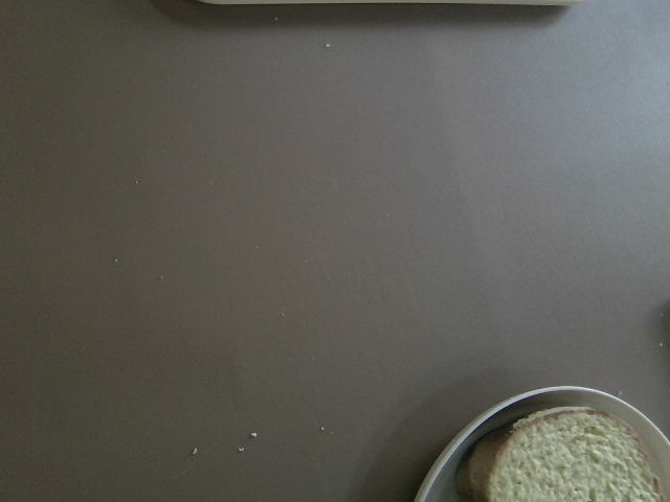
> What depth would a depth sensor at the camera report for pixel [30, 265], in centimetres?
22.1cm
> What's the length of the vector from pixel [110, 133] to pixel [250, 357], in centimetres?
13.1cm
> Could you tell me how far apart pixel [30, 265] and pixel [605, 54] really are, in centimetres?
38.7cm
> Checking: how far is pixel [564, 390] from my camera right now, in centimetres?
27.1cm
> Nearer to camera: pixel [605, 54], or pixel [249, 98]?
pixel [249, 98]
